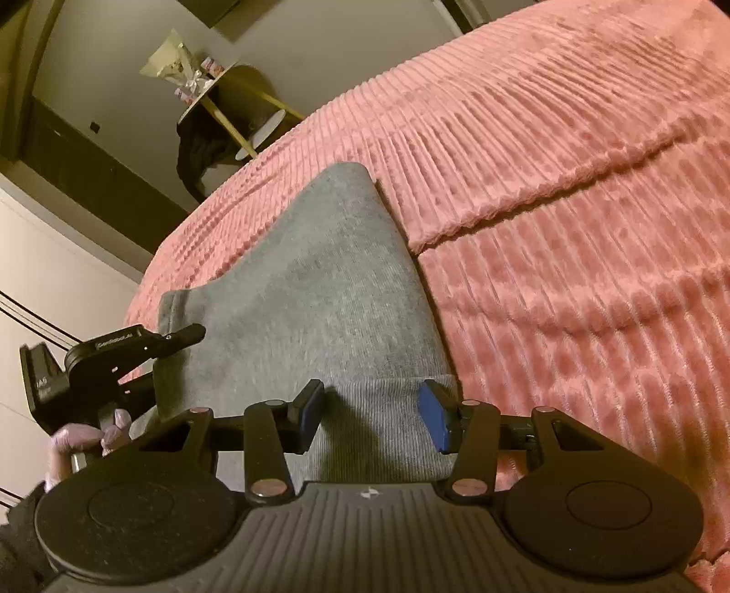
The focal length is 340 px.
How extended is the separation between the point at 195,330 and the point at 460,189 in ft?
0.81

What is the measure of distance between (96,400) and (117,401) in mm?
23

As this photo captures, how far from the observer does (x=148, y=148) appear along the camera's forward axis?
1860 mm

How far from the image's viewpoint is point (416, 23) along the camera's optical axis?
1.23m

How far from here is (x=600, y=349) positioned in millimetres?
135

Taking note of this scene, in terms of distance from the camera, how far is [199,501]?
0.158ft

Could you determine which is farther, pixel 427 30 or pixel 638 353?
pixel 427 30

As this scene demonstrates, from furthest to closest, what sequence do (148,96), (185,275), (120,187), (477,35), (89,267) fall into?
(120,187), (148,96), (89,267), (185,275), (477,35)

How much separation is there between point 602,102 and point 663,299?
0.16 m

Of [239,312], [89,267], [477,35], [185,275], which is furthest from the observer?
[89,267]

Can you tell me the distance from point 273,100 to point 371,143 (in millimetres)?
1676

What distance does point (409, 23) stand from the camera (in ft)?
4.04

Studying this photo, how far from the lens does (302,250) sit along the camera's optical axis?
25.0 cm

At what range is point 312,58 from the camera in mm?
1438

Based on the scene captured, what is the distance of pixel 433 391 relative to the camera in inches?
4.63

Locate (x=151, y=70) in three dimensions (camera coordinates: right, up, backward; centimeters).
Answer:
(-115.0, 124.3, -116.7)

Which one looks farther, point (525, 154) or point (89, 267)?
point (89, 267)

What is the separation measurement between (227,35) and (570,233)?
6.614 ft

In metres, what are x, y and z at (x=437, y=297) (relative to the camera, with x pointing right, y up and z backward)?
(0.040, 0.006, -0.204)

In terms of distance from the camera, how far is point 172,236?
2.458ft

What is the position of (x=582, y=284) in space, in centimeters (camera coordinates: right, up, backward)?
(10.9, 1.2, -15.2)

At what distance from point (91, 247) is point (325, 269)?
169.0 centimetres

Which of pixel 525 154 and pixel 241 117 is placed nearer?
pixel 525 154
